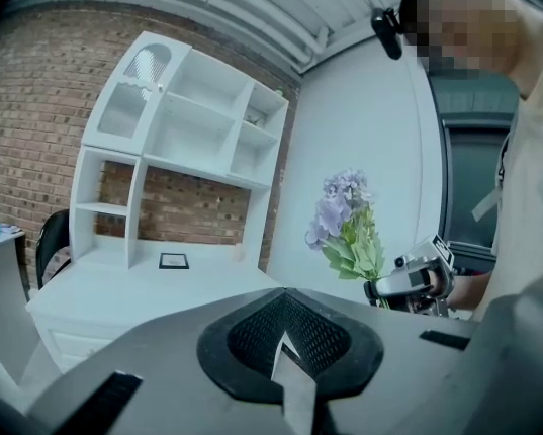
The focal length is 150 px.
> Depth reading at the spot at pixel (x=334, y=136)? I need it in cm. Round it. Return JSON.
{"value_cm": 96}
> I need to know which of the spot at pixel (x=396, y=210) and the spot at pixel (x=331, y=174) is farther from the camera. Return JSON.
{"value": "spot at pixel (x=331, y=174)"}
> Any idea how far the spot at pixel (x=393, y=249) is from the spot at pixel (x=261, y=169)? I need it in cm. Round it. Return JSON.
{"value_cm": 91}
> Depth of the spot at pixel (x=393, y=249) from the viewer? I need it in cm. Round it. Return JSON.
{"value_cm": 61}
